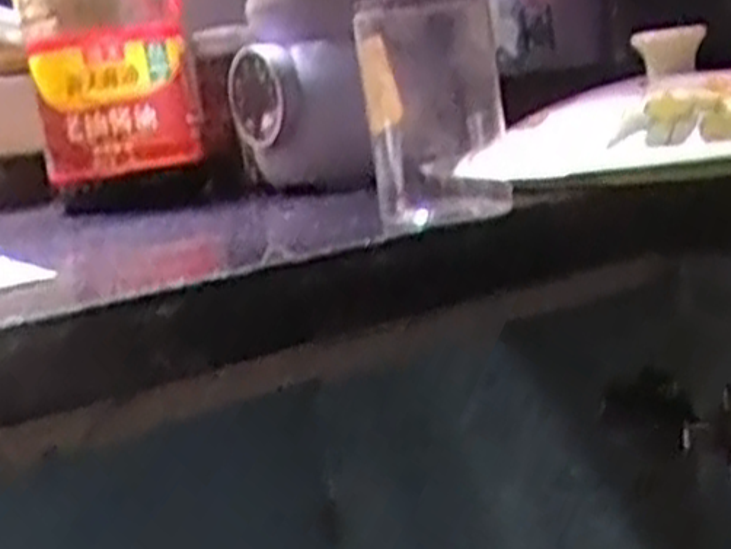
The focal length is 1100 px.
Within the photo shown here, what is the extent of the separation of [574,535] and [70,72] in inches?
17.71

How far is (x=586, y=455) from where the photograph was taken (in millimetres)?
703

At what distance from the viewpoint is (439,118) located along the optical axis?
48.5 cm

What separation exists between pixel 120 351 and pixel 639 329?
0.333 metres

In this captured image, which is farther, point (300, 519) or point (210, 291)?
point (300, 519)

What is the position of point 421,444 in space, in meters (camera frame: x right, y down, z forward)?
(0.042, 0.128, 0.827)

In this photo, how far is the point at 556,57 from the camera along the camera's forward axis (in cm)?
76.9

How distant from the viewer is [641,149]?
49.5 centimetres

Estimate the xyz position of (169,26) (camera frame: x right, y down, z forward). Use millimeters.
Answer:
(-131, -166, 747)

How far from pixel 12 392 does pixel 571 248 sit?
27.6 cm

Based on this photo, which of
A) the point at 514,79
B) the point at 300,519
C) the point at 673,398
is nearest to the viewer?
the point at 673,398

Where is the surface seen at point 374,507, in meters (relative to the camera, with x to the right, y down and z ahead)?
(0.008, 0.193, 0.914)

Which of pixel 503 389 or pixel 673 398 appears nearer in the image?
pixel 673 398

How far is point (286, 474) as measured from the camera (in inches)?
37.17

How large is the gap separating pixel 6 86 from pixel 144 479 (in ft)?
1.112

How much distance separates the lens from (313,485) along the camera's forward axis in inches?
37.72

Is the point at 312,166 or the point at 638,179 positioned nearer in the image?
the point at 638,179

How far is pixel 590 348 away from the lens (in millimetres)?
655

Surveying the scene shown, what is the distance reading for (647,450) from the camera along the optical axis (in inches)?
26.48

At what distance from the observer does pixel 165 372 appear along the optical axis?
399 mm

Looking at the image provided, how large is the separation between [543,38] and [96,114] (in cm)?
30.3

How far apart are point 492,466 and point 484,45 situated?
0.403 m

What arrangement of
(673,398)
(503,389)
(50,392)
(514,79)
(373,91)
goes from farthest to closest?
(514,79)
(503,389)
(673,398)
(373,91)
(50,392)
